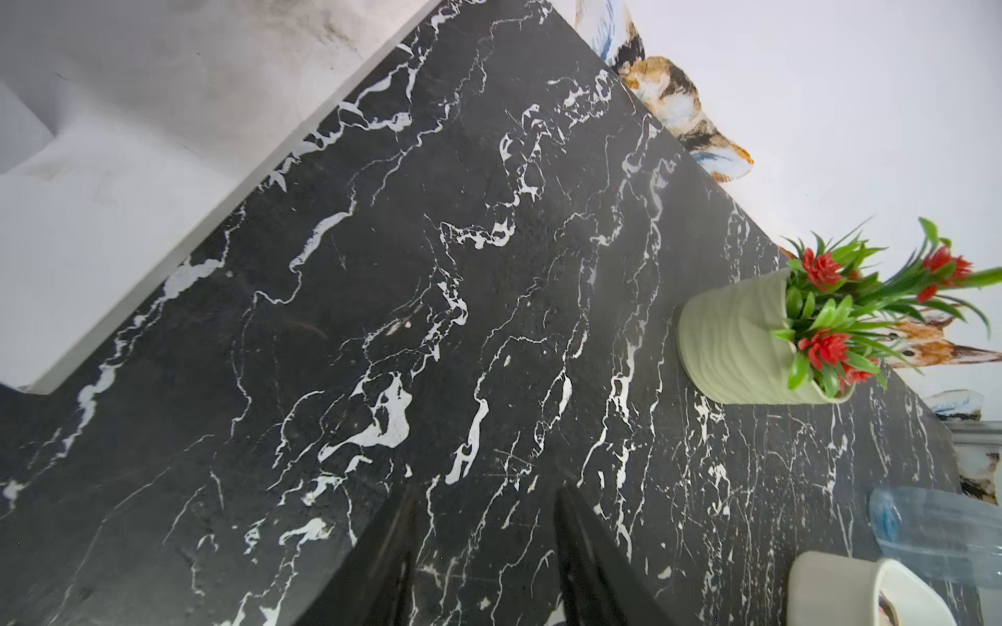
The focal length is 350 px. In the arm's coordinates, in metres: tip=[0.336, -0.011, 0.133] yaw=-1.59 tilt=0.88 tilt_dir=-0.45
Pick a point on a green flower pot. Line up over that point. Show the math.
Green flower pot: pixel (736, 361)
Going straight down, the gripper lands at: (394, 462)
Offset right in the image ≈ 0.252 m
Offset up in the image ≈ 0.064 m
Image right, in the arm's axes = (cos(yaw), sin(yaw)) = (cos(-1.59), sin(-1.59)) = (-0.019, -1.000)
Image up, in the arm's axes = (-sin(yaw), cos(yaw)) = (1.000, -0.019)
Move = offset right · image right + offset up · image up = 0.252 · (-0.019, -1.000) + 0.064 · (1.000, -0.019) = (0.059, -0.253) m
New position = tip + move = (0.336, -0.011) + (0.059, -0.253) = (0.395, -0.264) m
Length of the move = √(0.059² + (-0.253)²) = 0.260 m
Lined up before the move (within 0.02 m)? 0.260 ≥ 0.02, so no
